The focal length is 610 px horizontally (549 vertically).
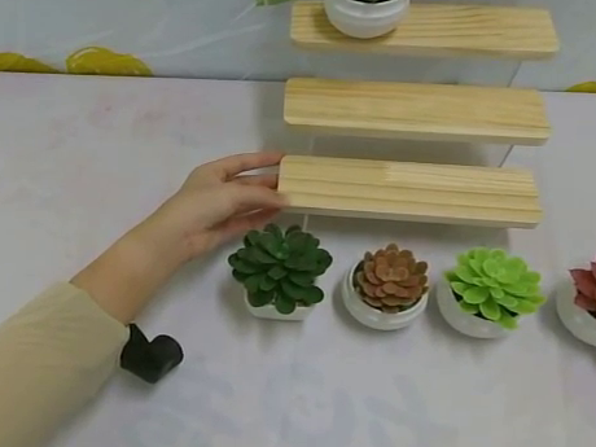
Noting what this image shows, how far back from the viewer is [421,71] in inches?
24.51

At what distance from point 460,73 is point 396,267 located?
28.6 cm

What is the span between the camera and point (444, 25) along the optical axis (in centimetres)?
47.9

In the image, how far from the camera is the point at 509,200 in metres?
0.489

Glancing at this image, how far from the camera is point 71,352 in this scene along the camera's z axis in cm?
35.5

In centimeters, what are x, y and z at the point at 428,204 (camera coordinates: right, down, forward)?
(9.9, -1.7, 48.6)

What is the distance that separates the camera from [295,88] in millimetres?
490

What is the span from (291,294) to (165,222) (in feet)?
0.340

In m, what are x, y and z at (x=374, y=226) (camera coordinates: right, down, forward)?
(0.063, 0.002, 0.522)

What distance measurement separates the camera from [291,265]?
1.417 feet

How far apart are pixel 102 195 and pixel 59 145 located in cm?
8.1

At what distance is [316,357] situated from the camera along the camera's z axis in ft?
1.561

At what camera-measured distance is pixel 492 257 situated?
1.495 ft

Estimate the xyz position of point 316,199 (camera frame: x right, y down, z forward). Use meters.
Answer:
(0.014, -0.021, 0.480)

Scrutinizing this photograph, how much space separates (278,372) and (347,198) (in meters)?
0.151

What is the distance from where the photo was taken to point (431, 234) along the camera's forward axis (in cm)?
52.3
